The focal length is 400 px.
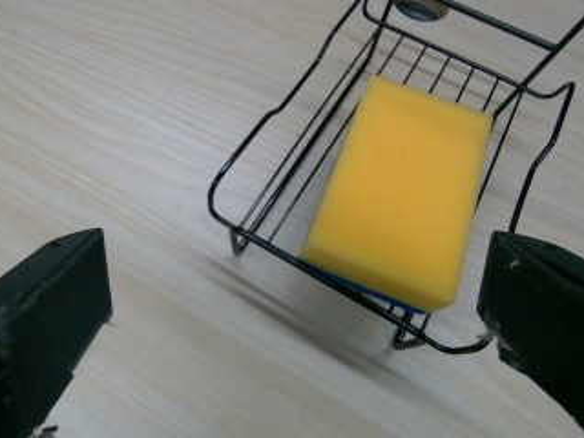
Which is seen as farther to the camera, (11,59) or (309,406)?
(11,59)

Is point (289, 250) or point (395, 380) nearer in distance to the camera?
point (395, 380)

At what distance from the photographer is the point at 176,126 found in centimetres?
27.8

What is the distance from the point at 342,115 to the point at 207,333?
184 mm

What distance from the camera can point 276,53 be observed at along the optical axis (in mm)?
319

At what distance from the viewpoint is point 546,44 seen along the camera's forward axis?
260 millimetres

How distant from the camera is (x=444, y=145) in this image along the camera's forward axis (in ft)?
0.693

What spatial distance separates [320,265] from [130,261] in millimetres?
121

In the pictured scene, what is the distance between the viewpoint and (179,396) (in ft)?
0.675

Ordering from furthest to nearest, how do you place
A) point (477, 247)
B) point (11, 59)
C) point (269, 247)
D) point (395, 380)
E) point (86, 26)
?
point (86, 26), point (11, 59), point (477, 247), point (395, 380), point (269, 247)

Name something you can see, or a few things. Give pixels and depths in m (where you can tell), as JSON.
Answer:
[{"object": "yellow sponge", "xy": [404, 192], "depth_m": 0.196}, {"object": "black wire basket", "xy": [263, 194]}]

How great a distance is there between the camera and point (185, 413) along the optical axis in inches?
7.99

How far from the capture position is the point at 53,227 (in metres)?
0.236

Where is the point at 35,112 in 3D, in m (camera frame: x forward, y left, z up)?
(0.270, 0.186, 0.077)

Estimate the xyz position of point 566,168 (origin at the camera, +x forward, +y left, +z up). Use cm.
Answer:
(30.2, -19.6, 3.6)

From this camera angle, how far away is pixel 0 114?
0.872 feet

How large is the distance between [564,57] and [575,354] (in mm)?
370

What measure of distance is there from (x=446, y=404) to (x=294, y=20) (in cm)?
30.4
